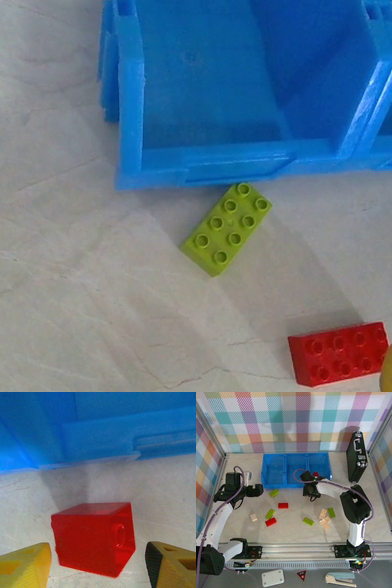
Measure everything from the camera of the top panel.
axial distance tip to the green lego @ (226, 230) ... 18.0cm
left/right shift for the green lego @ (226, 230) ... 3.7cm right
